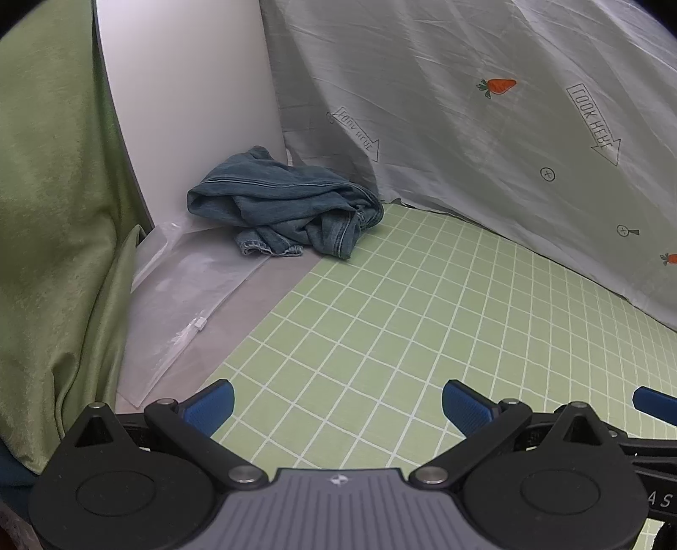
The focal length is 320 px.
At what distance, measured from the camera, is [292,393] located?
321 mm

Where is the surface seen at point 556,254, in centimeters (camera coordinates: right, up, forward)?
(43.0, 10.8, 50.6)

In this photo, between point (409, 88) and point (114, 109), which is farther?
point (409, 88)

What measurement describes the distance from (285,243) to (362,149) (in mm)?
275

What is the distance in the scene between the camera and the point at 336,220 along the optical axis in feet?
1.56

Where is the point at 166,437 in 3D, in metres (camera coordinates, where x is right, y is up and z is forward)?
(-0.047, -0.035, 0.072)

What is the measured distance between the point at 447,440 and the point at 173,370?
312 millimetres

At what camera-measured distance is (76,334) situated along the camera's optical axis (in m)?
0.30

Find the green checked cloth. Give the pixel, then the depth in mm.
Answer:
(423, 321), 396 mm

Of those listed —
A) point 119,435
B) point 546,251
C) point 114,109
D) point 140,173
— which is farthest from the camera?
point 546,251

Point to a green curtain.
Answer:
(55, 211)

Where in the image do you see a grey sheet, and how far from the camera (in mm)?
[487, 127], 445 mm

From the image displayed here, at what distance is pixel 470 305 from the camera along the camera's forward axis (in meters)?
0.42

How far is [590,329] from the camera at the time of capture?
0.39m

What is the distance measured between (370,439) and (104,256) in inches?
17.97

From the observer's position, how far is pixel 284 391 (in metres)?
0.32

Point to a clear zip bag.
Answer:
[186, 296]

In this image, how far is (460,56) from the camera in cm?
37.3

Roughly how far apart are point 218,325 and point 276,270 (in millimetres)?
124

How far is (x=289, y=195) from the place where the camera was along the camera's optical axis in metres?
0.47

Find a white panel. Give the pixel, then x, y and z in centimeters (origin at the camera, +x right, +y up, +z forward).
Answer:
(186, 105), at (-26.0, 34.9, 41.3)

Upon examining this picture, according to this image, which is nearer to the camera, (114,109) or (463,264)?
(114,109)
